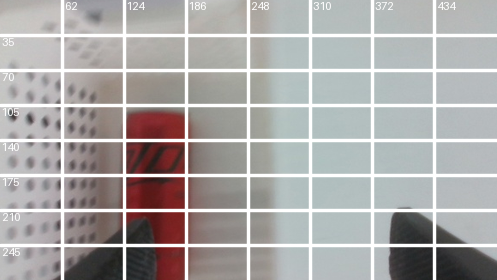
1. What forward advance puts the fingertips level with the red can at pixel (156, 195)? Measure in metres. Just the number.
0.173
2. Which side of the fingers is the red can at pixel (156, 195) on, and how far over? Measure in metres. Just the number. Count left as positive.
0.089
